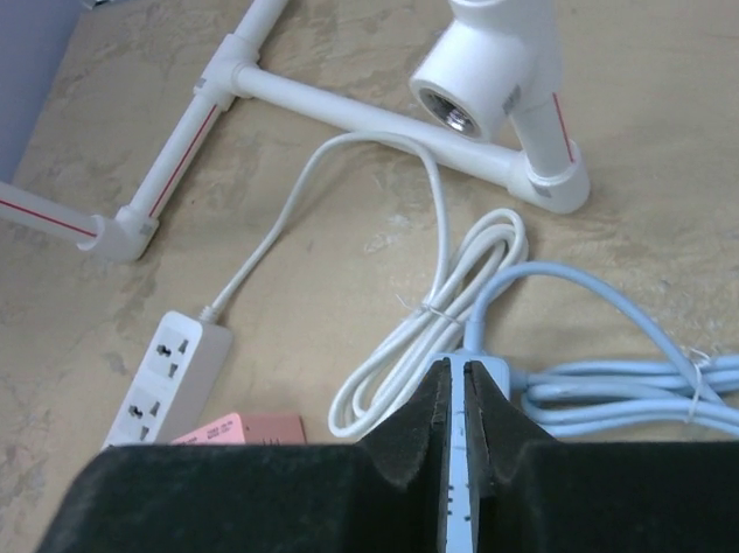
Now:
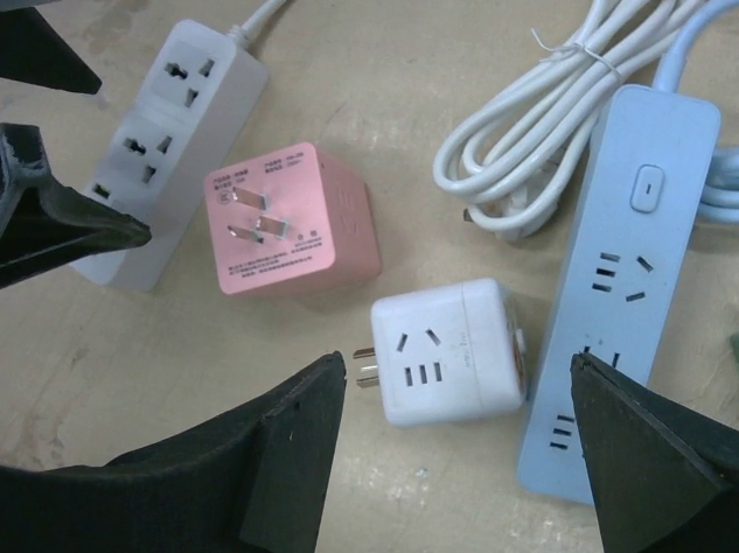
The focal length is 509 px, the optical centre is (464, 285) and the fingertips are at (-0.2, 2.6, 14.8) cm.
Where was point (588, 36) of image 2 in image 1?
[434, 297]
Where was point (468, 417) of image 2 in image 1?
out of view
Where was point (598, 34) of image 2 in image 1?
[439, 295]
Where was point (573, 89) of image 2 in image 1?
[426, 340]
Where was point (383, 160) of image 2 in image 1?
[313, 396]
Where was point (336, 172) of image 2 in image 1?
[263, 426]
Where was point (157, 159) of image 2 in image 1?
[149, 420]
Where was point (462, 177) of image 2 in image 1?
[351, 422]
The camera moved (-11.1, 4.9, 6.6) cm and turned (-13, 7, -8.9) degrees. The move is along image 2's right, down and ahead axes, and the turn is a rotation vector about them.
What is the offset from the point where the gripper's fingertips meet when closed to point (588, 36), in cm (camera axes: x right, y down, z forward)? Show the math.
In image 1: (434, 297)
Lens distortion: small
Without the rotation = (434, 297) rotated by (13, -7, 8.9) degrees = (377, 170)
Parallax in x = 377 - 588 = -211 px
Pixels from centre = 377 - 464 = -87 px
Depth = (focal length × move right - pixels from centre × move ahead) / parallax = (509 × (-11.1) - (-87) × 6.6) / (-211) = (-5649.9 - (-574.2)) / (-211) = -5075.7 / (-211) = 24.1 cm
Right of the camera = (x - centre x) × depth / focal length = (588 - 464) × 24.1 / 509 = 5.9 cm
Down from the camera = (y - centre y) × depth / focal length = (36 - 285) × 24.1 / 509 = -11.8 cm
From the fingertips = (right, down, depth) - fingertips = (5.9, -11.8, 24.1) - (-0.2, 2.6, 14.8) = (6.1, -14.4, 9.3) cm
Between the fingers? no
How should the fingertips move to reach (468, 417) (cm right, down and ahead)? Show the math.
In image 1: out of view, so can't triangulate
Estimated depth ≈ 20.9 cm
Right of the camera = (x - centre x) × depth / focal length = (468 - 464) × 20.9 / 509 = 0.2 cm
Down from the camera = (y - centre y) × depth / focal length = (417 - 285) × 20.9 / 509 = 5.4 cm
From the fingertips = (right, down, depth) - fingertips = (0.2, 5.4, 20.9) - (-0.2, 2.6, 14.8) = (0.4, 2.8, 6.1) cm
Between the fingers? no
